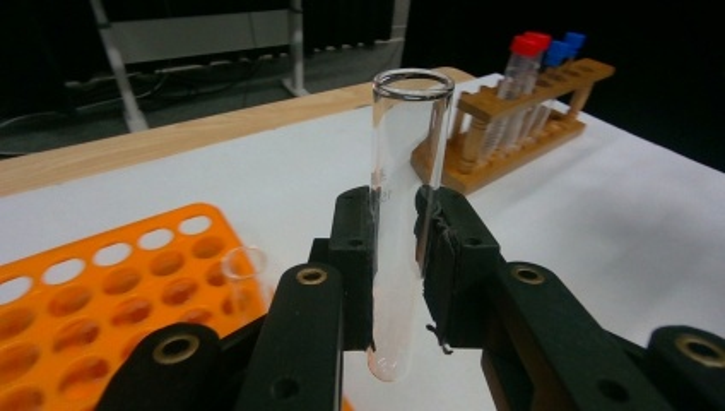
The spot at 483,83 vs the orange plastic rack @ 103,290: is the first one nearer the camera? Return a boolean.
False

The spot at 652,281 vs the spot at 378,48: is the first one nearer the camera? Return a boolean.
True

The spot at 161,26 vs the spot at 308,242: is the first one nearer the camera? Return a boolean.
False

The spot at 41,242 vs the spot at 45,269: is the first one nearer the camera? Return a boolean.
False

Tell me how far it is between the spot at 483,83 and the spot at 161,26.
Approximately 53.6 inches.

